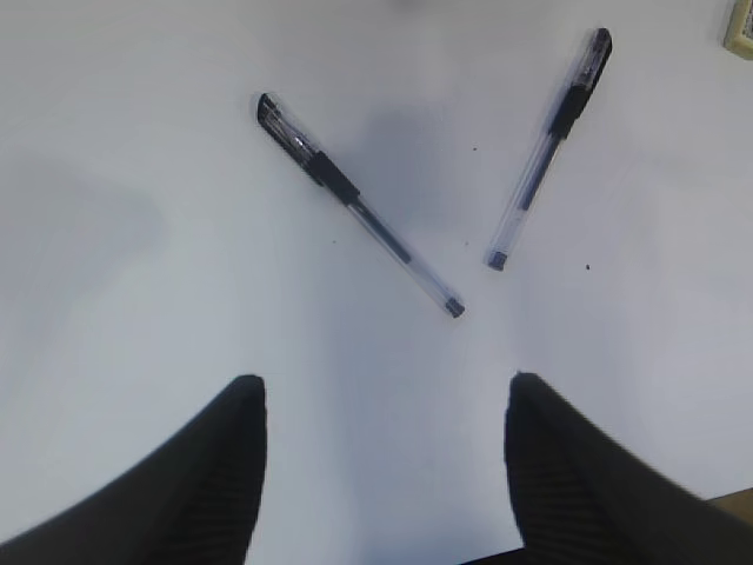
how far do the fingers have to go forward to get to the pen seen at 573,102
9.1 in
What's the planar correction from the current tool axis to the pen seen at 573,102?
right: 4.1 in, up: 1.6 in
